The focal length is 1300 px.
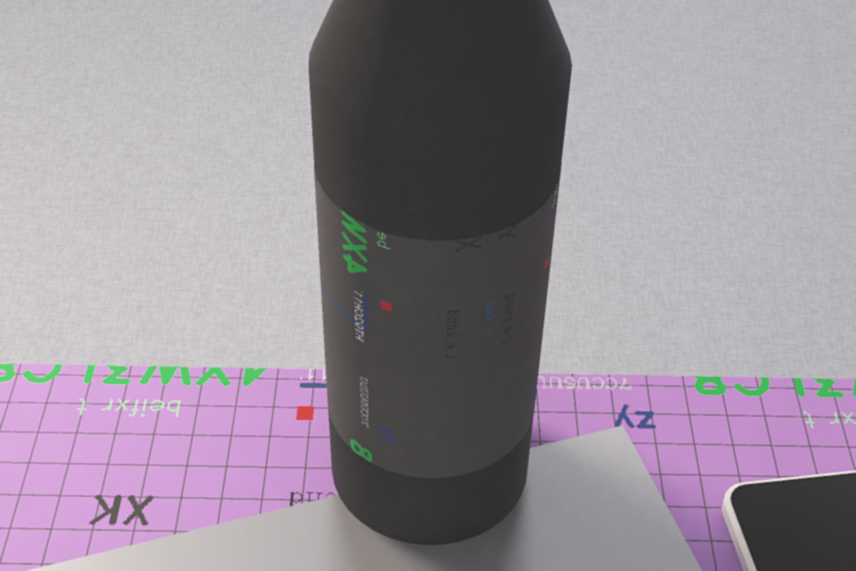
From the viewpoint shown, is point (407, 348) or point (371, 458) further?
point (371, 458)

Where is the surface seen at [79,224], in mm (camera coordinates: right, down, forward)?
(-538, -94, 2011)

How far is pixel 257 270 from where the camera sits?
1.942 m

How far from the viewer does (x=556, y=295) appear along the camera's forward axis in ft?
6.280

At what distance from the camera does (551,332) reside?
186.0 cm

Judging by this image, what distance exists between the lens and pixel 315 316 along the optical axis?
6.154 ft

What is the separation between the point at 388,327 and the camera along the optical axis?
1.319ft

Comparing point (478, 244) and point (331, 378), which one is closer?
point (478, 244)

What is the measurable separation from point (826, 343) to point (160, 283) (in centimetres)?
96.8

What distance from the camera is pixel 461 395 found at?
0.421m

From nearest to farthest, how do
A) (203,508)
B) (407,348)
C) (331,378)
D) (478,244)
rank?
(478,244)
(407,348)
(331,378)
(203,508)

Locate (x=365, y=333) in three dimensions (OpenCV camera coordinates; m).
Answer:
(-0.020, 0.015, 0.410)

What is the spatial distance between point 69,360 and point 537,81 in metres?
1.553

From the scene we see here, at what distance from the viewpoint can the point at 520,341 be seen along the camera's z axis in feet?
1.375

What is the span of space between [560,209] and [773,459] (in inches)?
61.37

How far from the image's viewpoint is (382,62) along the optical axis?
34.5 centimetres

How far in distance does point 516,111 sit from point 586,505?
0.637 feet

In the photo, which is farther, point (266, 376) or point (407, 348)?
point (266, 376)

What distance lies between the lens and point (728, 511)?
0.482m

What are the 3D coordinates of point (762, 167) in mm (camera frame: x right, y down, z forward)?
(550, -194, 2139)

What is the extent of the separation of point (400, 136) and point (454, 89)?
1.9cm

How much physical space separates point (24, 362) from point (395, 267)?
1.526 meters

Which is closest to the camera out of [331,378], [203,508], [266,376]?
[331,378]
